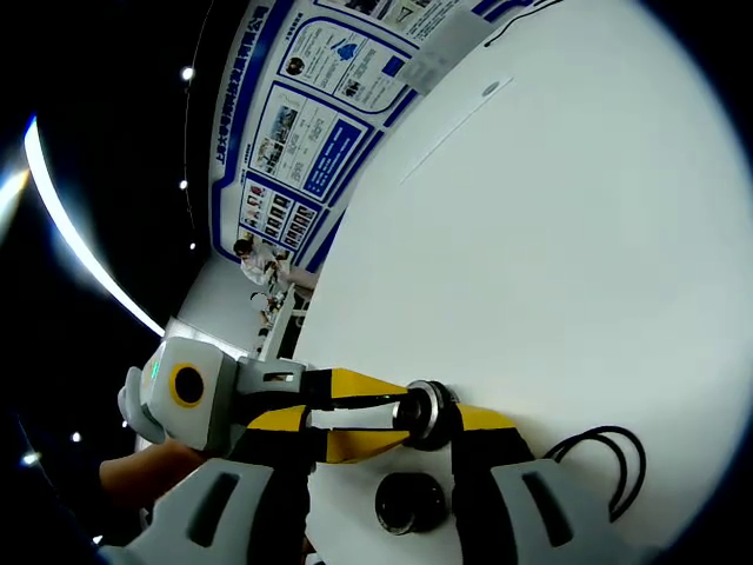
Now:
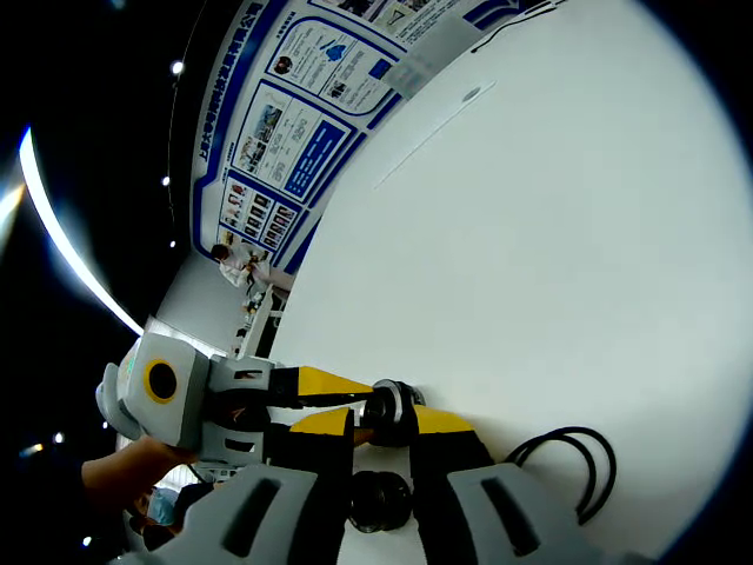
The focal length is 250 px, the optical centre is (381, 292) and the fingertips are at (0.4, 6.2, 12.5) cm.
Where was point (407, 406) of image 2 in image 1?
[445, 406]
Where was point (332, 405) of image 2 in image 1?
[364, 407]
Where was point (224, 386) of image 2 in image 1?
[252, 389]
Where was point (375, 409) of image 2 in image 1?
[410, 410]
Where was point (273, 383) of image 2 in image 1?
[304, 385]
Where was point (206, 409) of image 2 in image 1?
[233, 411]
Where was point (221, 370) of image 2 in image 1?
[249, 372]
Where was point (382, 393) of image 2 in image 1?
[417, 394]
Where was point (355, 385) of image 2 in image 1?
[390, 386]
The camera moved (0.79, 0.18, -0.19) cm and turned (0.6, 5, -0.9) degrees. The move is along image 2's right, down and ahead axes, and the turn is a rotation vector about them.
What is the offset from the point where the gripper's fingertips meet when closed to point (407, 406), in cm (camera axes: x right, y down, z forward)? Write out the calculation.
Match in image 1: (445, 406)
Lens distortion: too large to triangulate
Depth ≈ 12.5 cm
Right of the camera ≈ 1.4 cm
Down from the camera ≈ 6.2 cm
Offset = (right, down, depth) − fingertips = (1.4, 6.2, 12.5) − (0.4, 6.2, 12.5) = (1.0, 0.0, 0.0) cm
If I closed now, would that point be between the fingertips? yes
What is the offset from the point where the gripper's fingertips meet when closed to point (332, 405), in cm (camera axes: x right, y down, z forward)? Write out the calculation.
Match in image 1: (364, 407)
Lens distortion: too large to triangulate
Depth ≈ 14.7 cm
Right of the camera ≈ -3.2 cm
Down from the camera ≈ 7.3 cm
Offset = (right, down, depth) − fingertips = (-3.2, 7.3, 14.7) − (0.4, 6.2, 12.5) = (-3.6, 1.1, 2.2) cm
If I closed now, would that point be between the fingertips? no
